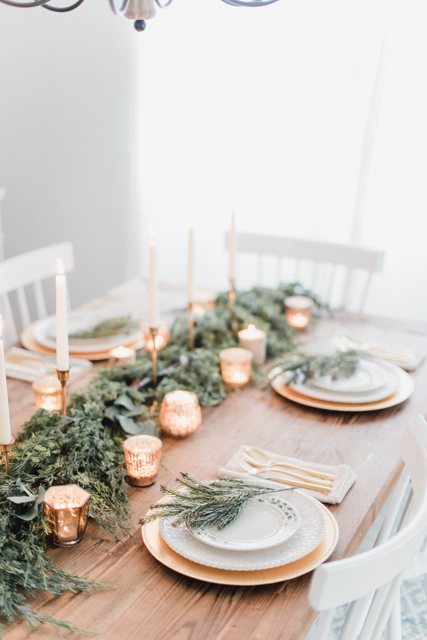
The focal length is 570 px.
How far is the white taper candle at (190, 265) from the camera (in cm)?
146.8
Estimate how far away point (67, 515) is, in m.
0.86
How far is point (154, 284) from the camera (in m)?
1.26
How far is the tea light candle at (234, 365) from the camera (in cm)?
140.8
